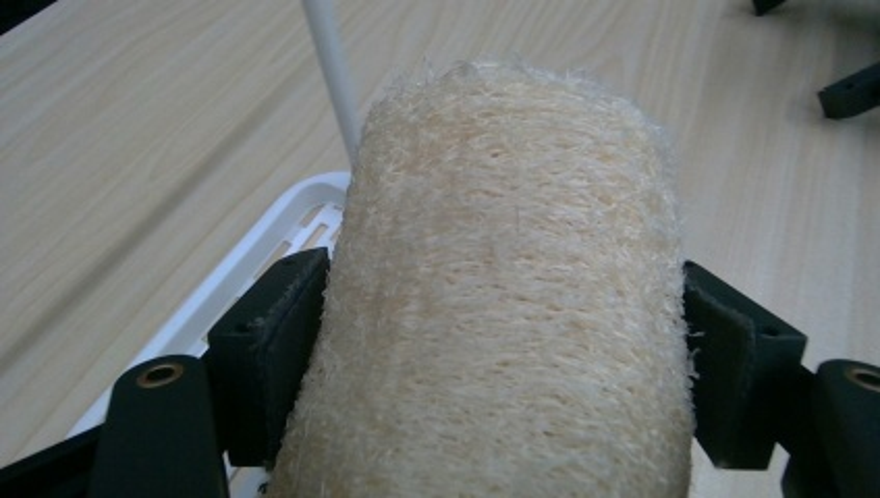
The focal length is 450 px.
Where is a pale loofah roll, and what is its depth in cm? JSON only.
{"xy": [497, 389], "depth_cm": 5.6}
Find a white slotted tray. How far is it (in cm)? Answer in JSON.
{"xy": [297, 225], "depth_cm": 20.9}
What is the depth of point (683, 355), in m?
0.072
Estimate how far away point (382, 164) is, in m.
0.076
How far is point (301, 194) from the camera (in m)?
0.204
